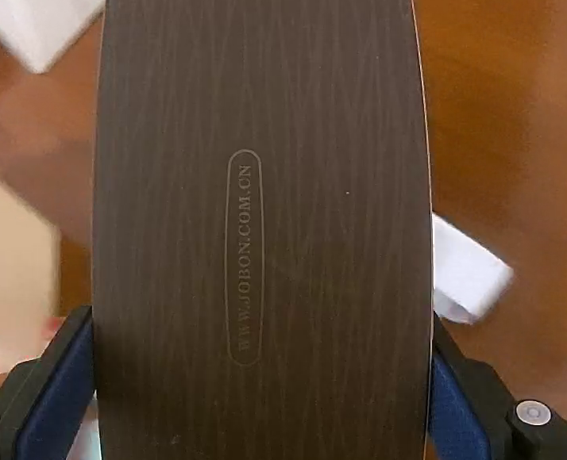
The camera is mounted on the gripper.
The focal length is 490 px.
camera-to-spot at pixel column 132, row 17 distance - 10.6 cm
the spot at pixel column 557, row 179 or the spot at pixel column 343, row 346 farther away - the spot at pixel column 557, row 179
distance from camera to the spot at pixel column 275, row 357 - 10.0 cm
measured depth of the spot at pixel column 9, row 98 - 83.1 cm
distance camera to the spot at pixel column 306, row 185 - 10.0 cm
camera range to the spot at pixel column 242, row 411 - 10.0 cm
